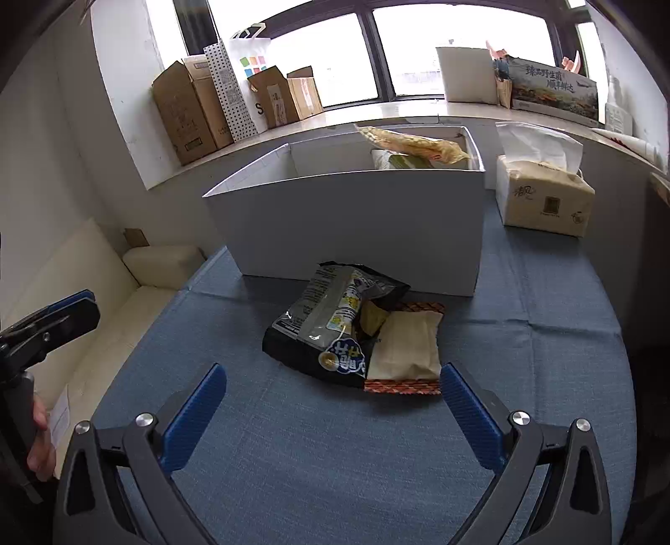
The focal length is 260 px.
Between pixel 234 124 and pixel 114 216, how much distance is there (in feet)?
2.750

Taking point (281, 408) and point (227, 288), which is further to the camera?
point (227, 288)

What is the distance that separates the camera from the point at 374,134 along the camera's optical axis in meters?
0.203

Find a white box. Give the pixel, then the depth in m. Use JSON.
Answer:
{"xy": [355, 217], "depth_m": 0.205}

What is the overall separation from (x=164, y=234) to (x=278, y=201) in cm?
87.4

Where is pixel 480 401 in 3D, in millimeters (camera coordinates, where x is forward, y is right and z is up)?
(73, 52, -39)

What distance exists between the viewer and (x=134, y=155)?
61.1 centimetres

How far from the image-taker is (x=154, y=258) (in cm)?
84.5

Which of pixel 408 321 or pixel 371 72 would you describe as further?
pixel 371 72

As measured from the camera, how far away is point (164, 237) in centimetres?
86.2

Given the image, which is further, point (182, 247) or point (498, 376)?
point (182, 247)

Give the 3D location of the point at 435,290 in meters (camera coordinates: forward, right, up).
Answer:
(0.229, 0.099, 0.000)

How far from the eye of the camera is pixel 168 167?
0.752m

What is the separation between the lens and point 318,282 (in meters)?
0.227

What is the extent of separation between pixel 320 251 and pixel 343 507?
218 mm

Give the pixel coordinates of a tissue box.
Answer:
[545,197]

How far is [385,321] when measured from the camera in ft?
0.667

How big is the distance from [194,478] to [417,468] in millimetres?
172

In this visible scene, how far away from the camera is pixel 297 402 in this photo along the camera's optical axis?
187mm

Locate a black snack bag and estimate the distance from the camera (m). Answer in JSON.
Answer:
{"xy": [330, 323], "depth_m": 0.189}
